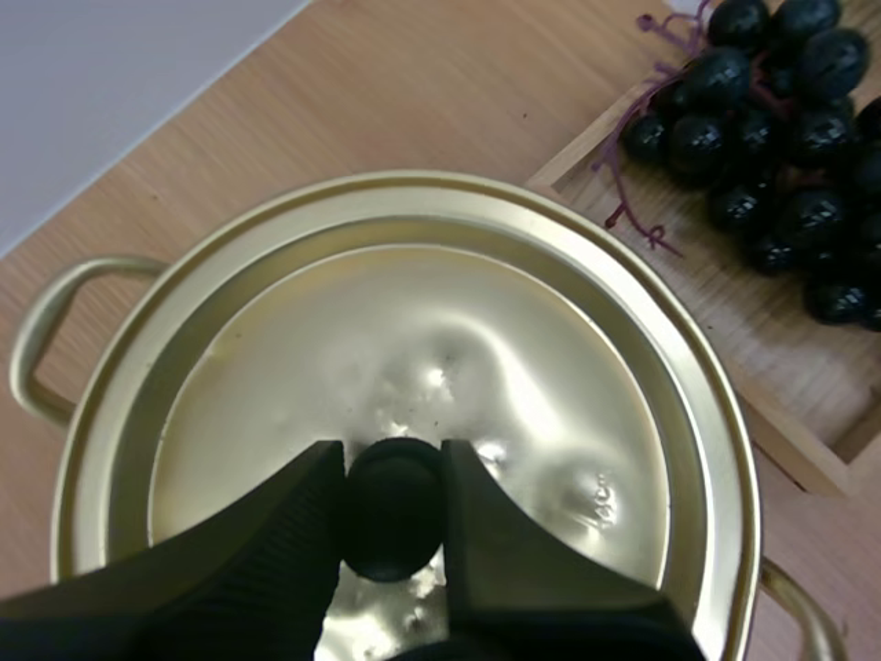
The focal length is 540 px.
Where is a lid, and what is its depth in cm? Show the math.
Position in the image: (430, 306)
Edges: (104, 356), (745, 436)
Apparent size = √((745 - 104)² + (436 - 356)²) = 646 px
True size ≈ 16.7 cm
Distance from the camera = focal length × true size / apparent size = 540 × 16.7 / 646 = 14.0 cm
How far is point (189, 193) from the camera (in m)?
0.242
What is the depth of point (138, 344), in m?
0.141
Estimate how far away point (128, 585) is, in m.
0.063
